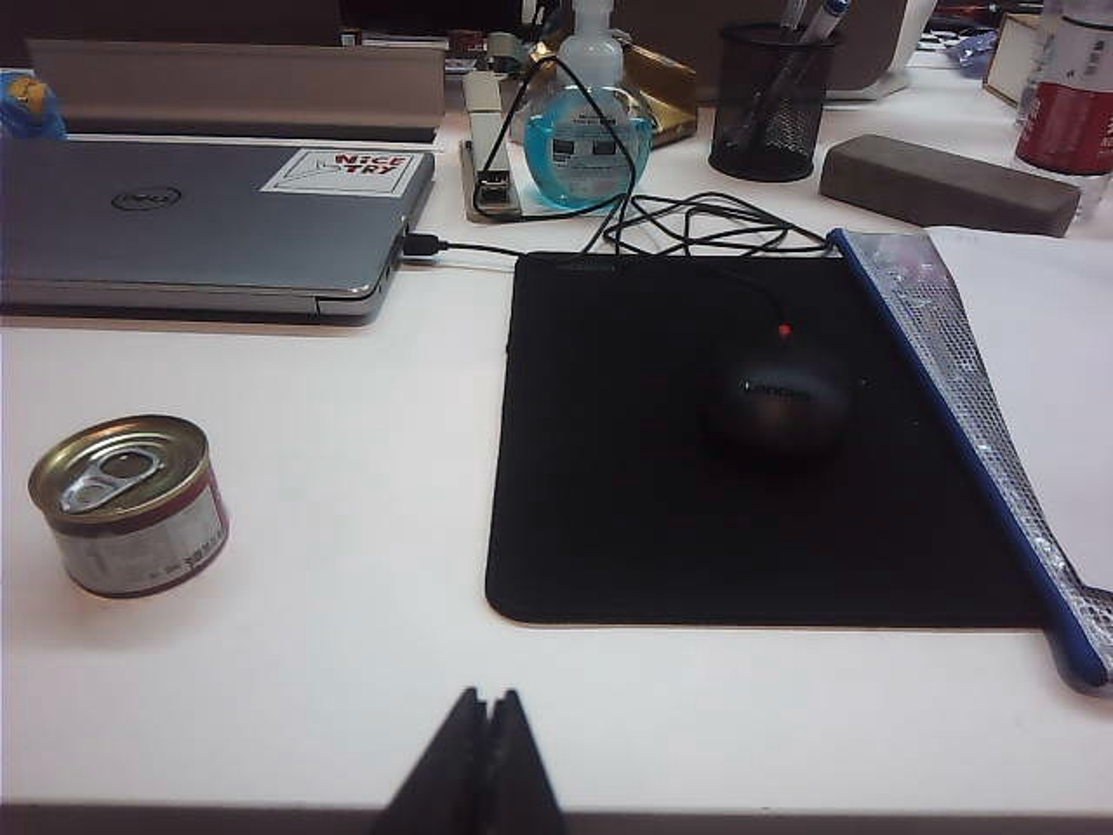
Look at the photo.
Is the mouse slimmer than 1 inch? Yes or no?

no

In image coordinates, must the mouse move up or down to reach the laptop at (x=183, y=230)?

up

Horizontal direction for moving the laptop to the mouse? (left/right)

right

